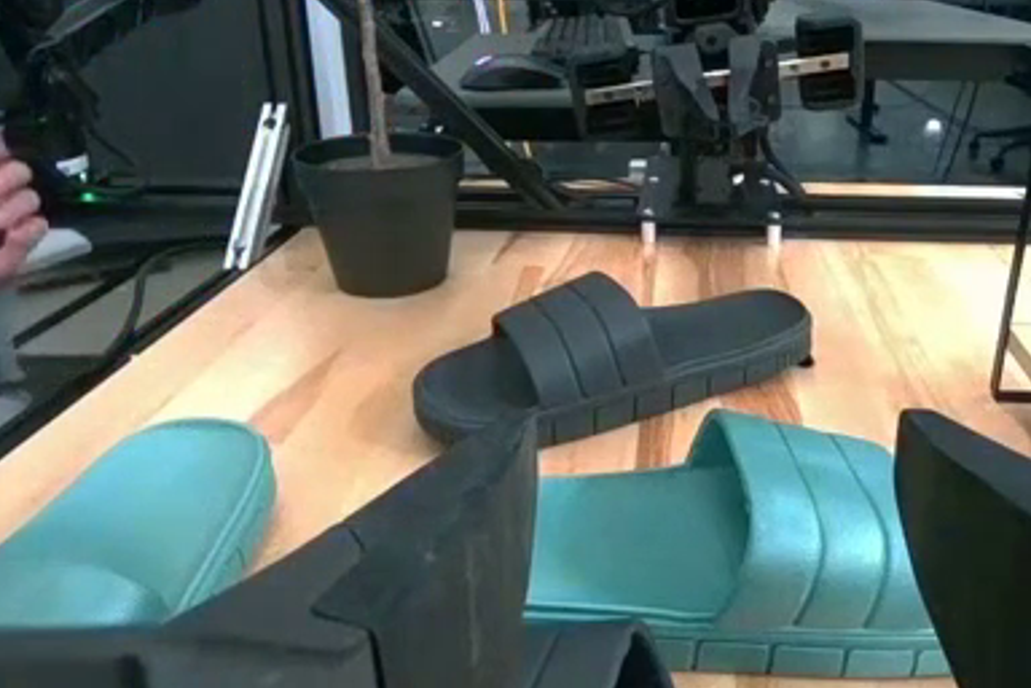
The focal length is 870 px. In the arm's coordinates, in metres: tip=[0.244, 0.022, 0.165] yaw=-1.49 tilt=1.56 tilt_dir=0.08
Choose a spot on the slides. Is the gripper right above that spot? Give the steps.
Slides: pixel (616, 350)
Spot straight below the gripper: below the picture
Gap right in the picture ≈ -0.024 m
Gap up in the picture ≈ 0.315 m
Picture right, in the arm's axes = (cos(yaw), sin(yaw)) = (cos(-1.49), sin(-1.49)) = (0.081, -0.997)
Picture up, in the arm's axes = (-sin(yaw), cos(yaw)) = (0.997, 0.081)
Move = gap right × picture right + gap up × picture up = -0.024 × (0.081, -0.997) + 0.315 × (0.997, 0.081) = (0.312, 0.049) m
New position = tip + move = (0.244, 0.022) + (0.312, 0.049) = (0.556, 0.071) m
Length of the move = √(0.312² + 0.049²) = 0.316 m
Lined up (within 0.02 m)? 0.316 ≥ 0.02, so no
